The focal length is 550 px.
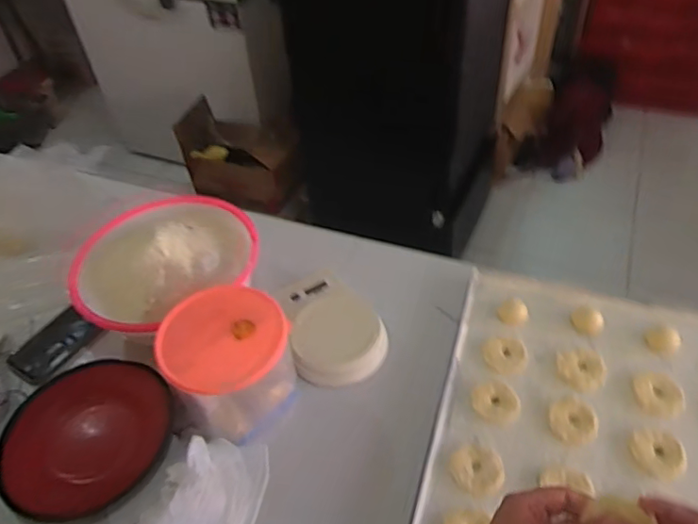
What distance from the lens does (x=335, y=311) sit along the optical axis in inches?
31.94

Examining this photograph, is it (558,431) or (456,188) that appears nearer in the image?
(558,431)

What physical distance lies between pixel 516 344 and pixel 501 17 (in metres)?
1.22

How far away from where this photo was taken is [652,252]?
1980 millimetres

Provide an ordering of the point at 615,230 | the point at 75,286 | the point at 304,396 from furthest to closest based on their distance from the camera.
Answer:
1. the point at 615,230
2. the point at 75,286
3. the point at 304,396

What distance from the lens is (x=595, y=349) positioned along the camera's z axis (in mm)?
754

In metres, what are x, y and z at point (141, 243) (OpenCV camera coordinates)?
(-0.301, -0.027, 0.806)

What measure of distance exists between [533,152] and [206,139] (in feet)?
4.41

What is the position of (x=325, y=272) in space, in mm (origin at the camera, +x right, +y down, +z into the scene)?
(-36, 17, 869)

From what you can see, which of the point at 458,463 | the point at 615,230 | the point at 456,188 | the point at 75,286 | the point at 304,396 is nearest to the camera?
the point at 458,463

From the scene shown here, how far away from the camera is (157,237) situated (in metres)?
0.81

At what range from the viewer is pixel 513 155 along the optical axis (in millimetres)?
2225

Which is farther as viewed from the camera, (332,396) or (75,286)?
(75,286)

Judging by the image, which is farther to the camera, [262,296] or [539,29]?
[539,29]

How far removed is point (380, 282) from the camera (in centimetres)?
87.5

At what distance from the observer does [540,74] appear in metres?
2.22

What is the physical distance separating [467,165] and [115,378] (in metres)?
1.26

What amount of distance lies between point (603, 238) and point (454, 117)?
3.007ft

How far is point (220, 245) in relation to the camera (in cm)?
82.9

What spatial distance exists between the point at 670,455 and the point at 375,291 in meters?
0.43

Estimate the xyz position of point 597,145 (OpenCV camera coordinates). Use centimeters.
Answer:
(102.1, -47.8, 227.8)

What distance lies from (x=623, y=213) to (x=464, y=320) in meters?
1.61

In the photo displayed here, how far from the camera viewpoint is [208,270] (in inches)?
31.24
